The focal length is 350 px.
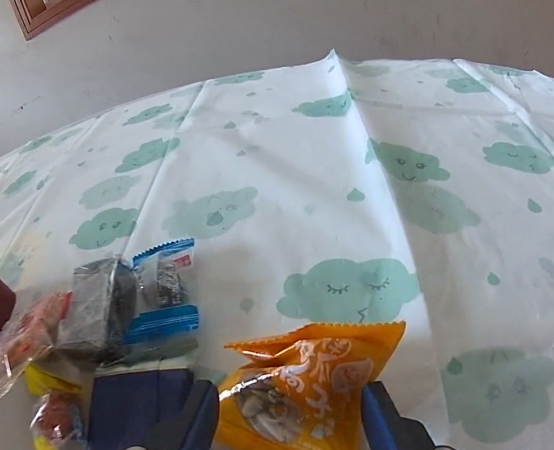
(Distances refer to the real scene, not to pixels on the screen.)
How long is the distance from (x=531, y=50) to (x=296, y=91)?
107.7 centimetres

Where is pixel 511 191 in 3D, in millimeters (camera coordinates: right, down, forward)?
(161, -32, 203)

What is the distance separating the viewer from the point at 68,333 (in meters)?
0.149

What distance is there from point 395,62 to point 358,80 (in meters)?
0.096

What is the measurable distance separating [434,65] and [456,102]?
123mm

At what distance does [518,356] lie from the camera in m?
0.125

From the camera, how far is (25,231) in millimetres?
285

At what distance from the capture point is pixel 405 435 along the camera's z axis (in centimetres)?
7.5

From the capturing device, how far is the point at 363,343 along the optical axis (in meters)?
0.115

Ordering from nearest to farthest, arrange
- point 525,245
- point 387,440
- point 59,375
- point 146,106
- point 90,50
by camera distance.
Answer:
point 387,440
point 59,375
point 525,245
point 146,106
point 90,50

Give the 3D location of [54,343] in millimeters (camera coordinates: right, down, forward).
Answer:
(-116, 55, 146)

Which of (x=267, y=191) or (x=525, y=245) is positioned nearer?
(x=525, y=245)

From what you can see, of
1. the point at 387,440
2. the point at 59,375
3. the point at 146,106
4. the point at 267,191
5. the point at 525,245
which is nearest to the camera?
the point at 387,440

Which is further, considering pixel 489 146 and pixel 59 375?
pixel 489 146

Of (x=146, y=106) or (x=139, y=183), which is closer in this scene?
(x=139, y=183)

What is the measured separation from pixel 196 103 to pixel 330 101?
15.9 centimetres

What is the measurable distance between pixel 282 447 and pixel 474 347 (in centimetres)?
9.7

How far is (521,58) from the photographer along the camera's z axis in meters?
0.878

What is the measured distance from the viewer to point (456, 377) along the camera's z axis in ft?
0.414

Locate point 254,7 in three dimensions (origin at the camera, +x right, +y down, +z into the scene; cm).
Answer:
(-7.0, -66.8, 90.4)

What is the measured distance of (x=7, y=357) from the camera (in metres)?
0.122

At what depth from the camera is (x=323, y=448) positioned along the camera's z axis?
0.344 feet

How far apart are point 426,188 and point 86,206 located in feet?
0.905
